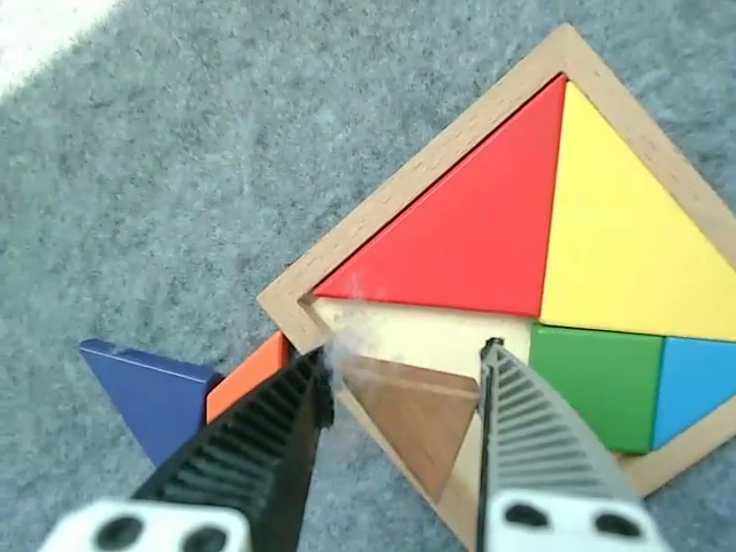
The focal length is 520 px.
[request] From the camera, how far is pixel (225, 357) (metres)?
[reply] The distance between the lens and pixel (225, 357) is 0.175 m.
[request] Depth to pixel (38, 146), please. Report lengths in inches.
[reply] Pixel (38, 146) lies at roughly 7.0 in from the camera.
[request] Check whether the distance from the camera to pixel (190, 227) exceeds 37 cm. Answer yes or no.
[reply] No.
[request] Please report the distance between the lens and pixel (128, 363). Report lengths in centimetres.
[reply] Looking through the camera, pixel (128, 363) is about 16.9 cm away.
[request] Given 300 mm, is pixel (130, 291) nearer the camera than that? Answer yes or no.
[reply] Yes.
